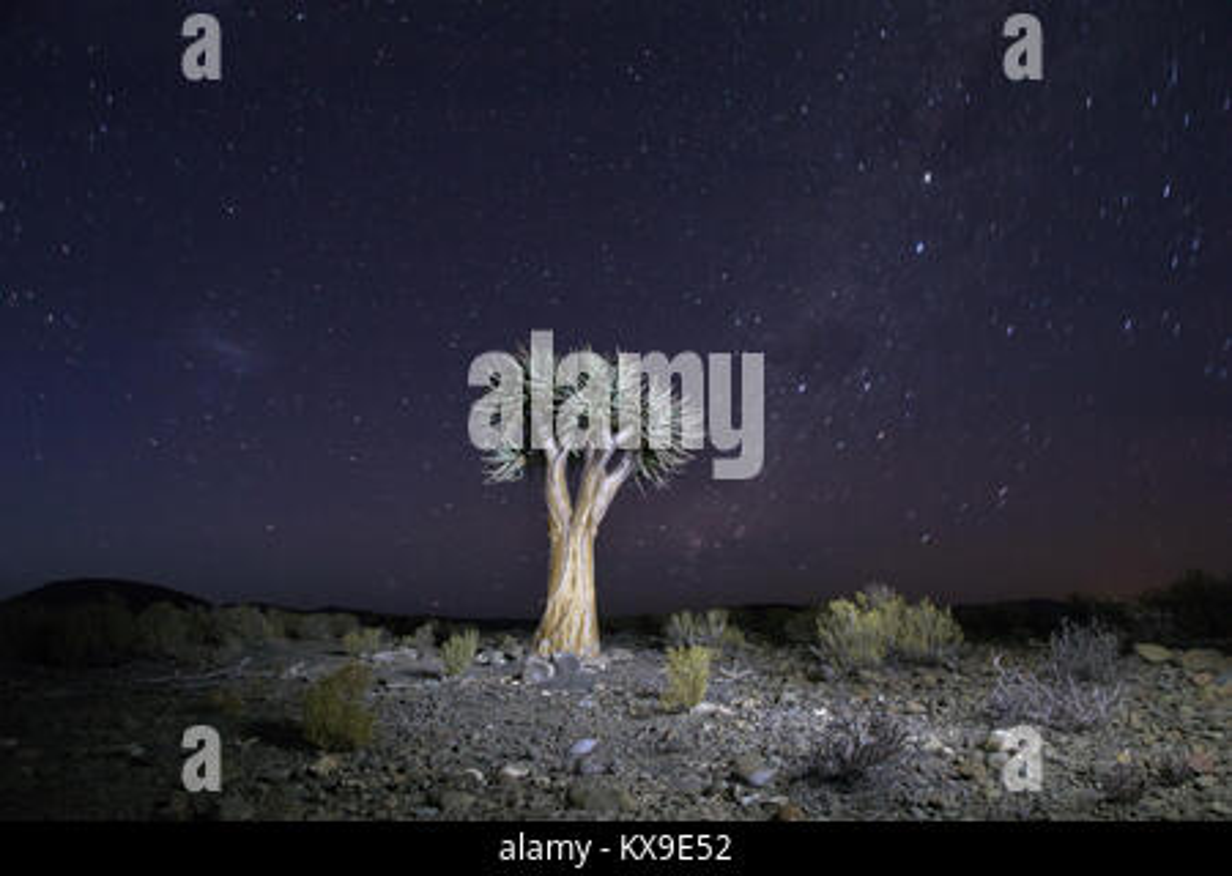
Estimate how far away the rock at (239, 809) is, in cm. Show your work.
Opposite edges: (218, 808), (255, 808)
True span ≈ 20.5 cm
Span in pixels = 255 − 218 = 37 px
Focal length ≈ 760 px
Depth = focal length × true span / span in pixels = 760 × 20.5 / 37 = 421.1 cm
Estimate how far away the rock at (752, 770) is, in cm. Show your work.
Opposite edges: (730, 771), (774, 771)
True span ≈ 28.9 cm
Span in pixels = 774 − 730 = 44 px
Depth = focal length × true span / span in pixels = 760 × 28.9 / 44 = 499.2 cm
